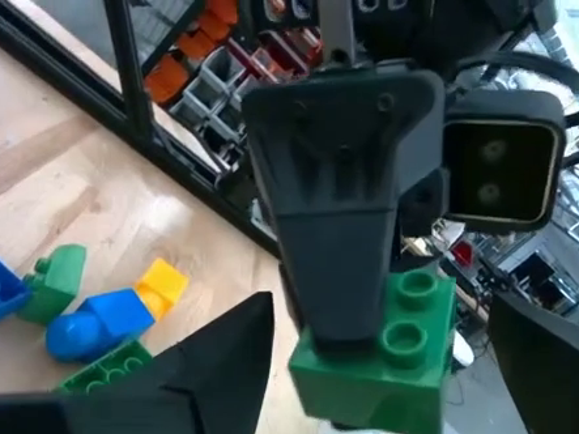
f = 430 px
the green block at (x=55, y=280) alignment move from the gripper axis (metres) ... 0.18 left, 0.06 down
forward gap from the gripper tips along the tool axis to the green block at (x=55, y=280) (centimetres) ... 13
